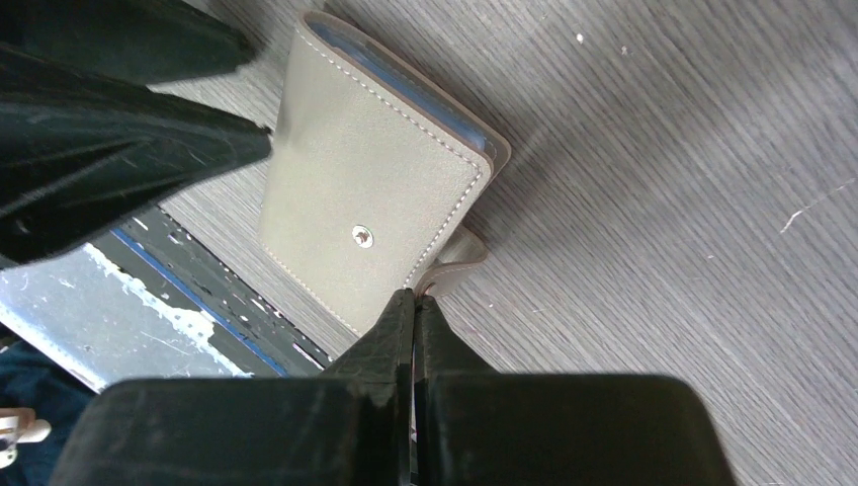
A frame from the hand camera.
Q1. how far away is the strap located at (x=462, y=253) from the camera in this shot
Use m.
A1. approximately 0.162 m

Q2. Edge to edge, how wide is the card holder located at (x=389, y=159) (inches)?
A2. approximately 3.3 in

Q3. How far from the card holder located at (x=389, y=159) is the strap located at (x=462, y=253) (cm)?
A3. approximately 4.9 cm

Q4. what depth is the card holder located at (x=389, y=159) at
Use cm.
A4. approximately 13.1 cm

